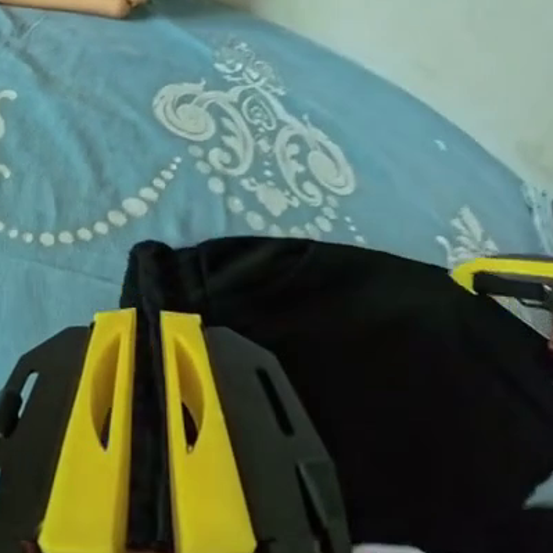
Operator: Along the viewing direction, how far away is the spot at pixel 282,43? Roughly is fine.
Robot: 66 centimeters
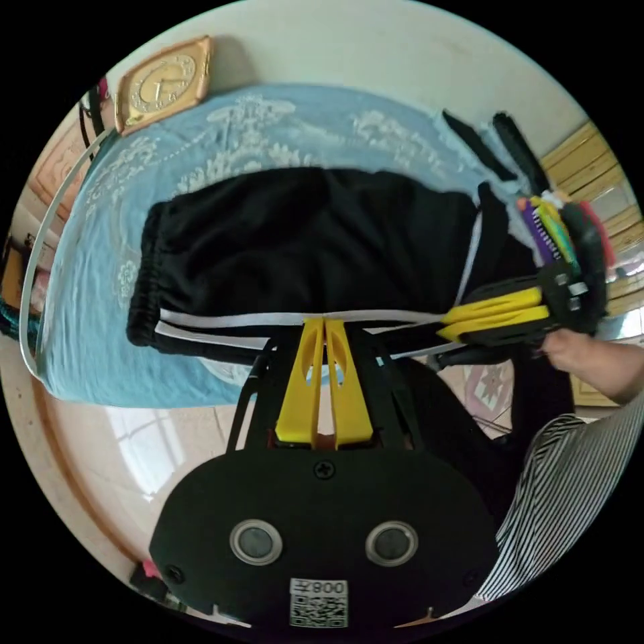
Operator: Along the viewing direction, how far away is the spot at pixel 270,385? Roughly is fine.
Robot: 8 centimeters
